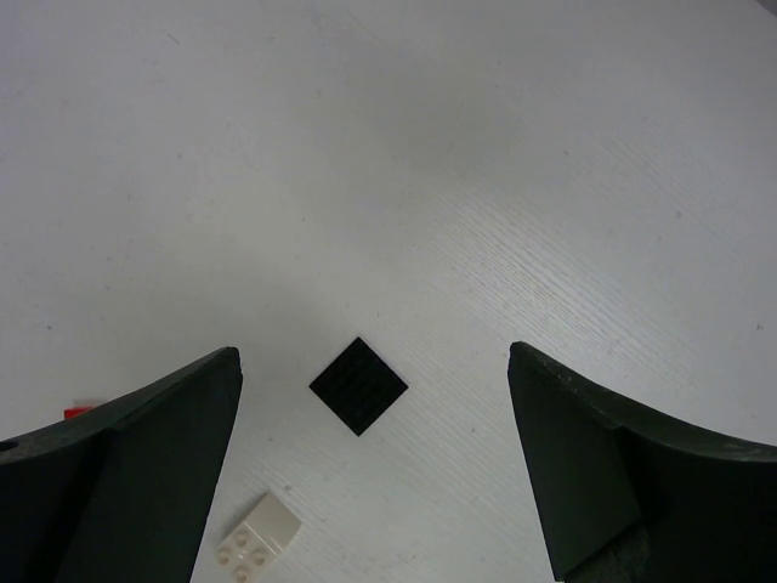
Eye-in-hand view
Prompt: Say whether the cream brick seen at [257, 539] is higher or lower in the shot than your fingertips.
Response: Lower

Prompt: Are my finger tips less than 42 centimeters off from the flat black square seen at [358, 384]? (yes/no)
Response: Yes

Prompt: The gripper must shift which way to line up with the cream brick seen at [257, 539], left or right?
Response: Left

